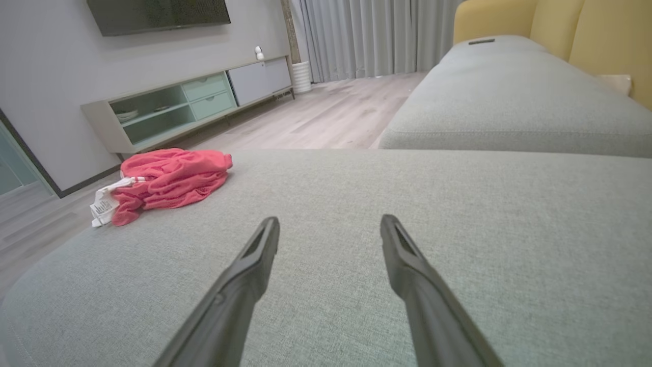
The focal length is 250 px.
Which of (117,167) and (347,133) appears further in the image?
(117,167)

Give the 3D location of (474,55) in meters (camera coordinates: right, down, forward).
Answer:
(0.701, -0.698, 1.157)

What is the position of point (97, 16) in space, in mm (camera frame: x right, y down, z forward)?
(-1547, -1270, 1587)

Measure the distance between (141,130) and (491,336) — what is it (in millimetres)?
2342

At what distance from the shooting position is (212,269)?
0.24m

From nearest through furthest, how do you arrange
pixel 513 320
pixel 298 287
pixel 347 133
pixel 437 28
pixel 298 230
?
pixel 513 320 → pixel 298 287 → pixel 298 230 → pixel 347 133 → pixel 437 28

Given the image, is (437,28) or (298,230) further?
(437,28)

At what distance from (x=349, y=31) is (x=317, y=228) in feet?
13.25

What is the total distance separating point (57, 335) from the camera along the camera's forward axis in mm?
235

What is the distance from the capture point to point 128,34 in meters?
1.78

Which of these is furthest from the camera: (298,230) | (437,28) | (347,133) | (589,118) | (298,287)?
(437,28)

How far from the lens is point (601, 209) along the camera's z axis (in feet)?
0.68

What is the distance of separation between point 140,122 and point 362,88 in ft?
7.53

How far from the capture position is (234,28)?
8.721 ft

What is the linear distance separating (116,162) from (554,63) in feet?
8.72

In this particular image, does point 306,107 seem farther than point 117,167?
Yes

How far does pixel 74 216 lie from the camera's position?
1365 mm

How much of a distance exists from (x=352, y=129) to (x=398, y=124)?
1.16m

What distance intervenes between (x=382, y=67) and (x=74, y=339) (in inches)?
158.48

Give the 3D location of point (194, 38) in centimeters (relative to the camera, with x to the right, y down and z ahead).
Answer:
(-123.0, -154.7, 229.4)

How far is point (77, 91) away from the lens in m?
1.64

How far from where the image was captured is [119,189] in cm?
37.0

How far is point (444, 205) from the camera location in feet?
0.82
